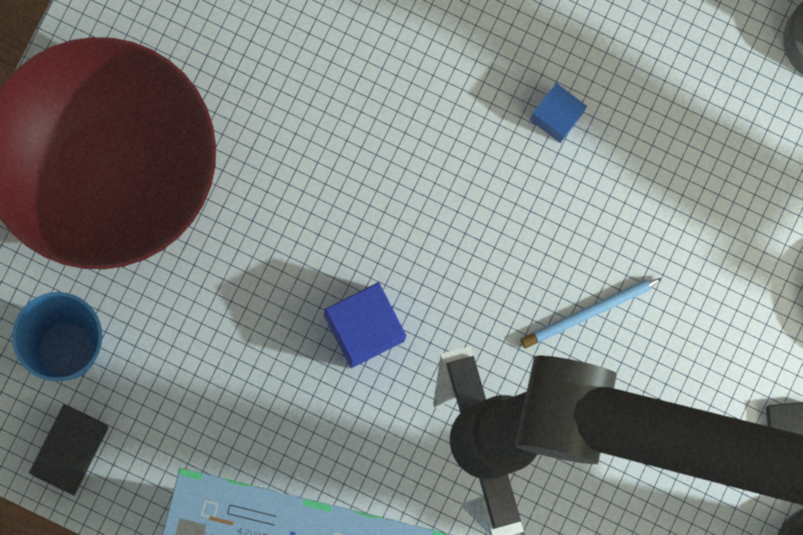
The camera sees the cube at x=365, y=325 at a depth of 2.43 metres.
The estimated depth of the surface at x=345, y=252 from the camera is 2.49 metres.
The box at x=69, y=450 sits 2.41 metres from the camera.
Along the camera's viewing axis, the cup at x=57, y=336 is 2.46 metres out.
